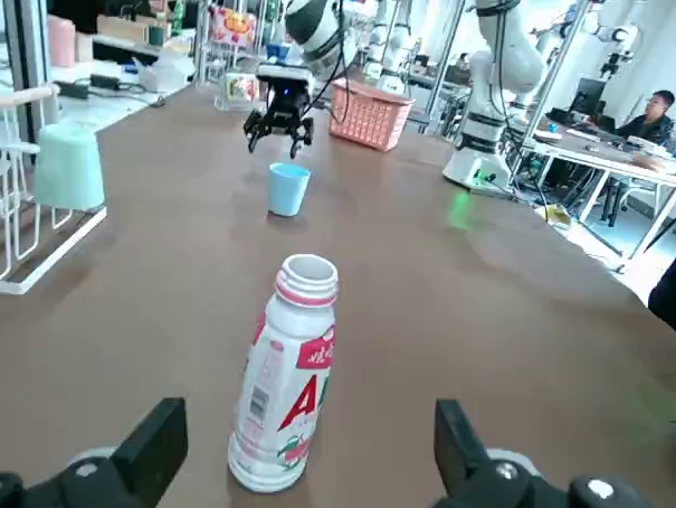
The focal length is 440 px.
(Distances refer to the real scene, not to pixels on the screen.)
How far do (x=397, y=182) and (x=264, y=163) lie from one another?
0.369 meters

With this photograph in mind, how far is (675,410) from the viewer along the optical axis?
0.566 m

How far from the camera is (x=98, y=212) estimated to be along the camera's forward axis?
653 millimetres

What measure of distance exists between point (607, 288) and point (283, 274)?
84.0cm

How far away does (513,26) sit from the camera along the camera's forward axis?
3.553 ft

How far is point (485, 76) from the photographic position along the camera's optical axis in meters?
1.228

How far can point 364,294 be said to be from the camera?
2.121 ft

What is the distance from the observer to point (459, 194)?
4.074ft

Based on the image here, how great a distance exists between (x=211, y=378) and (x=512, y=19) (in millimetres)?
1102

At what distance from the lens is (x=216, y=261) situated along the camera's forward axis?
0.634m

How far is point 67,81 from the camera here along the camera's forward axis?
1.385m

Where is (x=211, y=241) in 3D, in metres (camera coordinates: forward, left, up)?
(0.685, 0.199, 0.020)

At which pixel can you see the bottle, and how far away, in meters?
(288, 376), 0.287 meters

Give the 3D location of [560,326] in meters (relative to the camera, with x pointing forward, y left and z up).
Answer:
(0.698, -0.361, -0.117)

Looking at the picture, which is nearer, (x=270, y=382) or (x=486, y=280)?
(x=270, y=382)

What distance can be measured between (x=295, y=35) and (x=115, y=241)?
0.784 metres

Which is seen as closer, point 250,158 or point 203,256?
point 203,256

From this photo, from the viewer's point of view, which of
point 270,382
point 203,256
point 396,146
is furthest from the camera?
point 396,146
